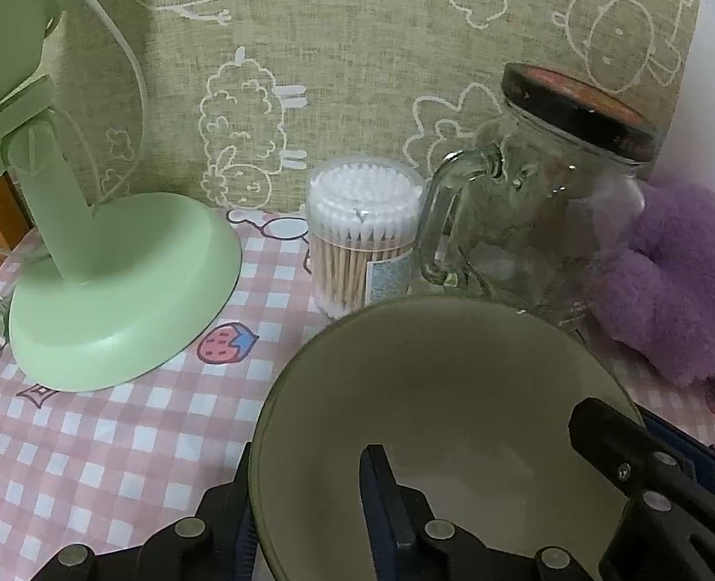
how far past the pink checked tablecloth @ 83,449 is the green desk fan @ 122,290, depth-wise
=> 5 cm
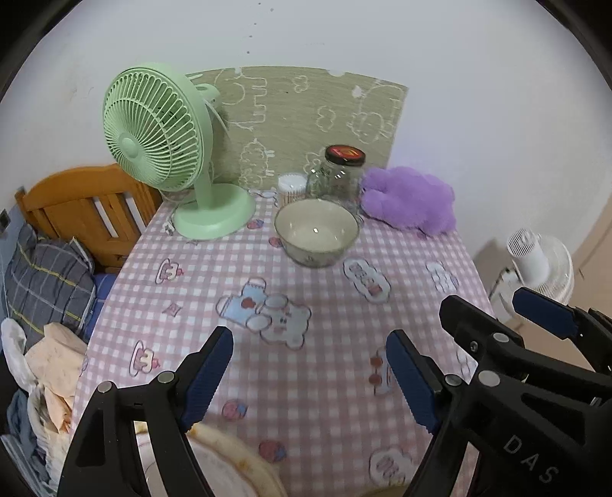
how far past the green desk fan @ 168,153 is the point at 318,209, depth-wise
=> 16 cm
